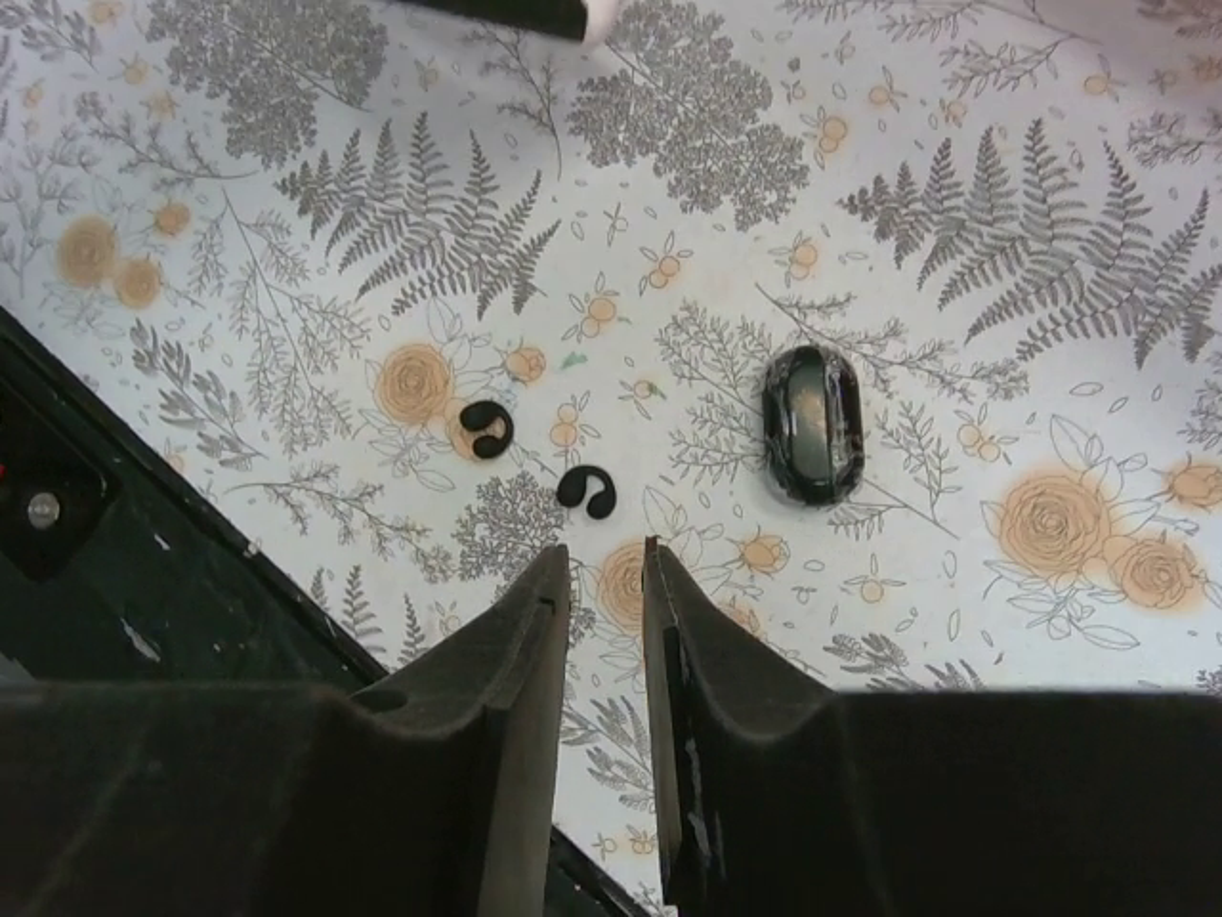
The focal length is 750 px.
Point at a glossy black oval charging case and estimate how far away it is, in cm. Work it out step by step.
Position in the image: (812, 396)
Opposite edges: (807, 346), (819, 506)
Size in the image = √((819 − 807)² + (506 − 346)²) = 160 px
Real size ≈ 6.6 cm
Depth = focal length × real size ÷ size in the image = 750 × 6.6 ÷ 160 = 30.9 cm
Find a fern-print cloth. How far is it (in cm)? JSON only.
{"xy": [302, 228], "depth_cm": 38.6}
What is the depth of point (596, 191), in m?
0.357
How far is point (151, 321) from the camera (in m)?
0.399
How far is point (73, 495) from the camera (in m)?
0.394
